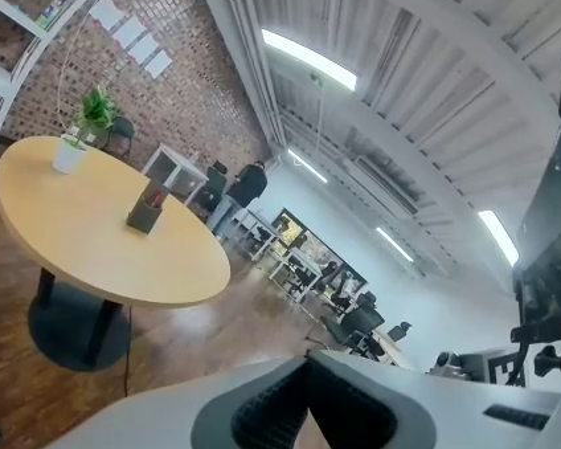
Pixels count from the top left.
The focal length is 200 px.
The depth gap between the surface at (400, 195) and the farther surface at (302, 117) is 0.9 metres.
The surface at (308, 273) has a depth from the camera of 3.9 metres.
The surface at (340, 233) lies at roughly 4.5 metres from the camera.
The depth at the surface at (201, 313) is 1.5 metres.
Ranking the surface at (249, 194) and the surface at (347, 321) by depth, the farther comes out as the surface at (249, 194).
The estimated distance from the surface at (201, 313) to the surface at (249, 194) is 1.7 metres.
